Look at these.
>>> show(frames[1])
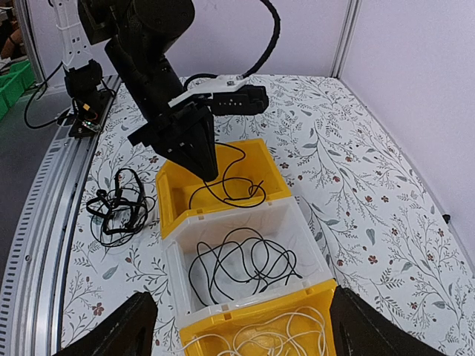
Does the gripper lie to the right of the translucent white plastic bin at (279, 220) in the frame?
No.
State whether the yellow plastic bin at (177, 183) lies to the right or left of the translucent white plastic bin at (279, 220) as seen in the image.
left
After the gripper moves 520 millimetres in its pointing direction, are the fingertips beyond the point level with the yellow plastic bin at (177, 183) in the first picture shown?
Yes.
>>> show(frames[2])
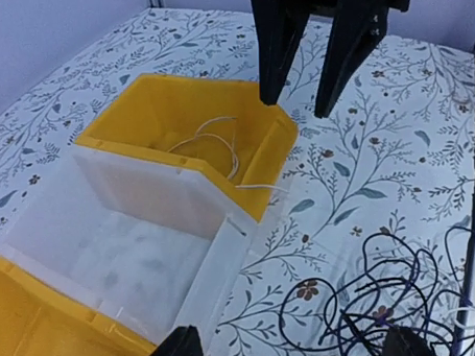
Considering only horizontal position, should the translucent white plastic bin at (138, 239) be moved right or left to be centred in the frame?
right
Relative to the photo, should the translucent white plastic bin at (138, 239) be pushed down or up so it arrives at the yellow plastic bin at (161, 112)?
up
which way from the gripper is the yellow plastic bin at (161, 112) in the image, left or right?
left
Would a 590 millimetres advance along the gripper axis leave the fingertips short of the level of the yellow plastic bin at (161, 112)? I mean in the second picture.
No.
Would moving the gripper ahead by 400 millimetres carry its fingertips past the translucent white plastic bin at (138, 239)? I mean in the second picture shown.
Yes.
